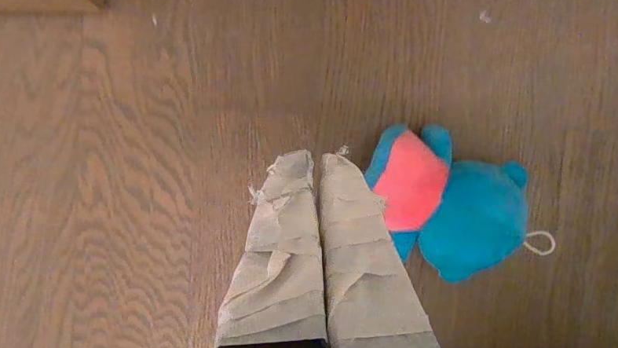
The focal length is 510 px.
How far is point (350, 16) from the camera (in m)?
0.536
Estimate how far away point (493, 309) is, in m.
0.553
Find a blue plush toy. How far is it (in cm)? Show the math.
Location: (470, 234)
Edges: (445, 280), (499, 165)
Apparent size = sqrt((499 - 445)^2 + (280 - 165)^2) = 127 px
Actual size: about 12.3 cm
Distance from the camera = focal length * actual size / apparent size = 510 * 12.3 / 127 = 49.4 cm
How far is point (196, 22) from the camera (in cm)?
54.3
